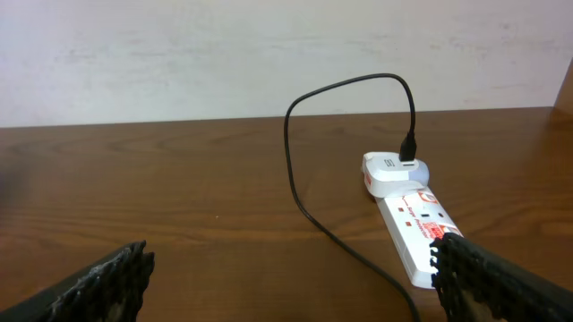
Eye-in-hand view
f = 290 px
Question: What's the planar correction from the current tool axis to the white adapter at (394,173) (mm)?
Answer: right by 129 mm; down by 86 mm

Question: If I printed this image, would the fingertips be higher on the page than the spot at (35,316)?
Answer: yes

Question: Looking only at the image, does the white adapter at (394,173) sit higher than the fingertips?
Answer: yes

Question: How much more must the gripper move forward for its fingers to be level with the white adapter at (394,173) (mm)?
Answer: 235 mm

